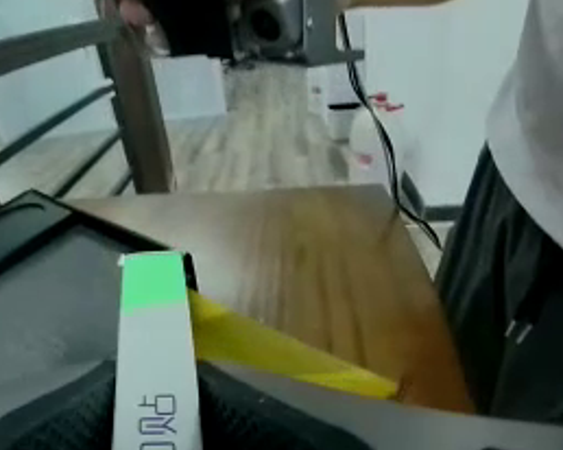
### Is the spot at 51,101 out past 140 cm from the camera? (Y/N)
Y.

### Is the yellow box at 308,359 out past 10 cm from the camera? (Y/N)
Y.

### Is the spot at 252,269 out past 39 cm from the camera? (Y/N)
N.

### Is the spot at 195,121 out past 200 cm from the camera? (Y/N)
Y.

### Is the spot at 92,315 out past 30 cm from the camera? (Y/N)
N.

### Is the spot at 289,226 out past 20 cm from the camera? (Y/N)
Y.

